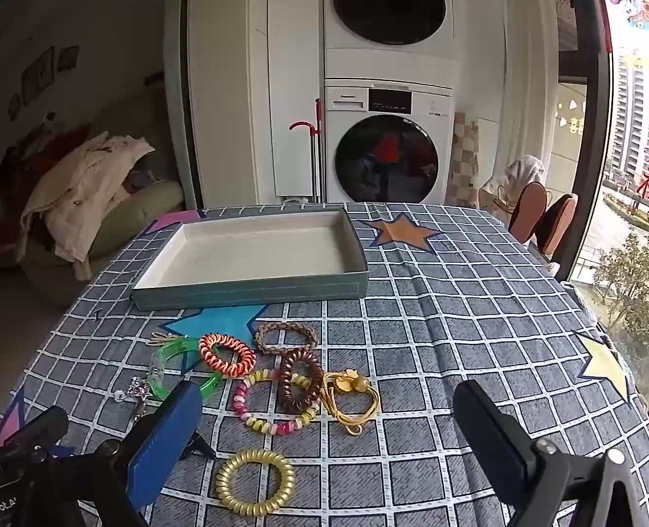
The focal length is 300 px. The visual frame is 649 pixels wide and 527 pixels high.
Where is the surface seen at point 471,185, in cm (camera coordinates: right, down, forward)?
(75.9, -42.8, 138.8)

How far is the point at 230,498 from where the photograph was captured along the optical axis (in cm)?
14.5

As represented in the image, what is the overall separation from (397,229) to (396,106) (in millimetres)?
979

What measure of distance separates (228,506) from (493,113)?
5.907 feet

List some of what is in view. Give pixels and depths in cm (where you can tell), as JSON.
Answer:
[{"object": "orange-and-red striped coil tie", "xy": [228, 354]}, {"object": "pink-and-yellow beaded spiral band", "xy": [269, 404]}, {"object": "checked grey-and-white tablecloth", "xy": [431, 355], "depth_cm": 26.2}, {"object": "dark brown coil hair tie", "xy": [300, 379]}, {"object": "tan braided band", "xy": [286, 338]}, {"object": "gold flower charm", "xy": [351, 399], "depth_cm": 22.6}]

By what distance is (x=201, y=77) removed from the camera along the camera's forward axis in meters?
0.951

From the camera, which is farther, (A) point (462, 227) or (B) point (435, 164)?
(B) point (435, 164)

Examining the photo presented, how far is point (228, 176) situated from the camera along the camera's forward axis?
1.170 m

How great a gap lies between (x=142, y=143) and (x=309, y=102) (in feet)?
2.578

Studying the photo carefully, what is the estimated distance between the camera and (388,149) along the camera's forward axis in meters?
1.308

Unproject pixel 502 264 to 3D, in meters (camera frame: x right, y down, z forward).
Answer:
(0.281, -0.006, 0.410)

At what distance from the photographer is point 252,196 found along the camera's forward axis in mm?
1213

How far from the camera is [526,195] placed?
0.814 m

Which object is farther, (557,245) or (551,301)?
(557,245)

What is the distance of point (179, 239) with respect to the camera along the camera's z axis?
467 millimetres

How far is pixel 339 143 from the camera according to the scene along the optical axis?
1321 mm

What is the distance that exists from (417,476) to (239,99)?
4.002 feet

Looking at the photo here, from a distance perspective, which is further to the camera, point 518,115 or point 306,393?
point 518,115
